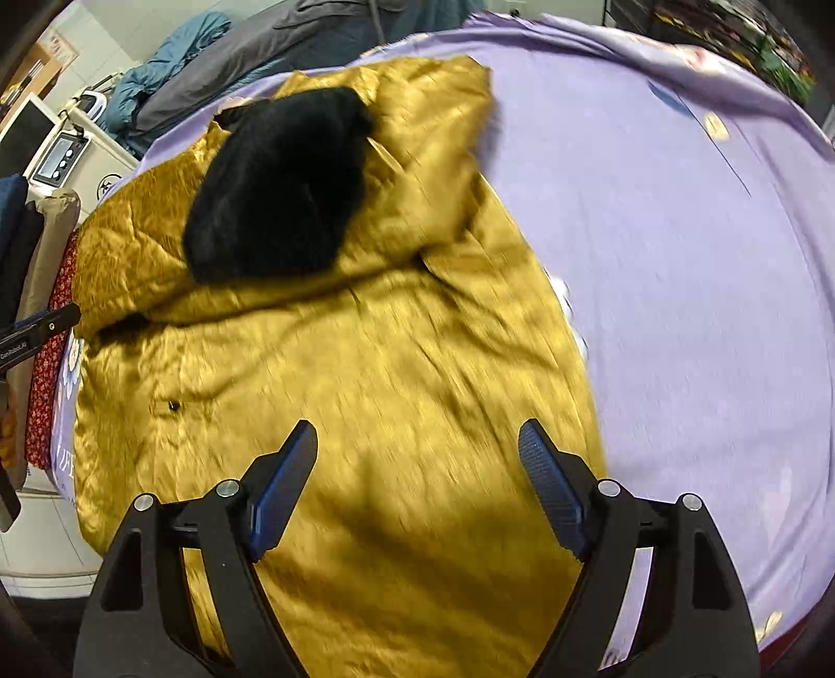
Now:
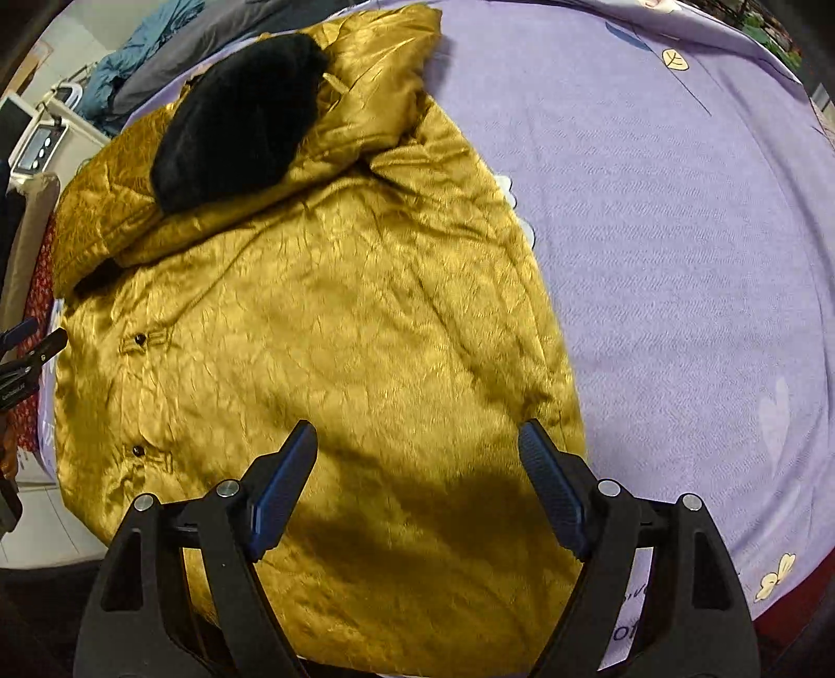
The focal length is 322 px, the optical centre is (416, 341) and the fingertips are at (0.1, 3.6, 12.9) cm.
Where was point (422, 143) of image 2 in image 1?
[480, 240]
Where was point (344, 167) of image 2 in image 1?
[398, 262]
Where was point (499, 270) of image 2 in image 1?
[555, 394]
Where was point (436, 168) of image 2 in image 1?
[494, 272]
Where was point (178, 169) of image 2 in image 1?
[215, 243]
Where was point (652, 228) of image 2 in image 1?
[692, 337]
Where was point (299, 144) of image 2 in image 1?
[348, 229]
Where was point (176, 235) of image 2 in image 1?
[210, 306]
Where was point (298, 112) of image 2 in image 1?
[347, 191]
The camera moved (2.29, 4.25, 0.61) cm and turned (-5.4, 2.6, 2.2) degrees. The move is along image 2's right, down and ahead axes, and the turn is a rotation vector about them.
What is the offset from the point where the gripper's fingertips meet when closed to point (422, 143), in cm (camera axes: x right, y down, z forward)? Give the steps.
In image 1: (480, 240)
Lens distortion: too large to triangulate
Depth: about 16.8 cm
Right of the camera: about 0.4 cm
Down from the camera: about -11.9 cm
From the fingertips = (right, down, depth) - fingertips = (0.4, -11.9, 16.8) - (0.1, 3.6, 12.9) = (0.3, -15.5, 3.9) cm
Would closing now pinch that exact spot? no
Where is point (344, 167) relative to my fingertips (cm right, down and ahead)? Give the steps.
In image 1: (398, 262)
Lens distortion: too large to triangulate
Depth: about 17.4 cm
Right of the camera: about -4.4 cm
Down from the camera: about -10.7 cm
From the fingertips = (right, down, depth) - fingertips = (-4.4, -10.7, 17.4) - (0.1, 3.6, 12.9) = (-4.5, -14.3, 4.5) cm
Would closing now pinch that exact spot? no
